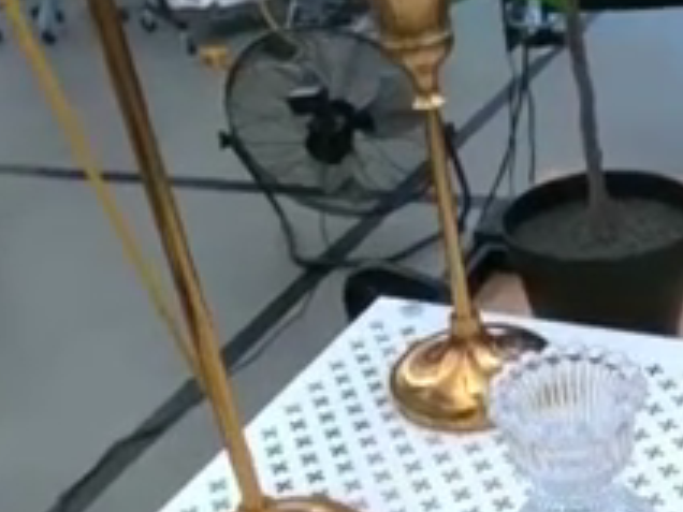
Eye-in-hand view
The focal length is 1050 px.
Looking at this photo, what's the depth of the spot at pixel (388, 191)? Reply in plain English. -> The camera is separated from the spot at pixel (388, 191) by 2.73 m.
Looking at this photo, what's the depth of the spot at pixel (191, 17)? Reply in plain English. -> The camera is separated from the spot at pixel (191, 17) by 4.67 m.
Looking at this photo, what's the depth of the spot at pixel (249, 243)? Reply in plain English. -> The camera is separated from the spot at pixel (249, 243) by 2.92 m.
Looking at this photo, what's the depth of the spot at pixel (343, 136)? Reply in plain English. -> The camera is separated from the spot at pixel (343, 136) by 2.64 m.
Looking at this photo, what's the depth of the spot at pixel (536, 220)? Reply in plain English. -> The camera is separated from the spot at pixel (536, 220) by 0.63 m.
Looking at this photo, what's the depth of the spot at pixel (30, 294)? Reply in plain English. -> The camera is separated from the spot at pixel (30, 294) by 2.88 m.
How far is the spot at pixel (27, 201) from where the picture was taken? Reply in plain English. -> The estimated depth of the spot at pixel (27, 201) from the camera is 3.47 m.
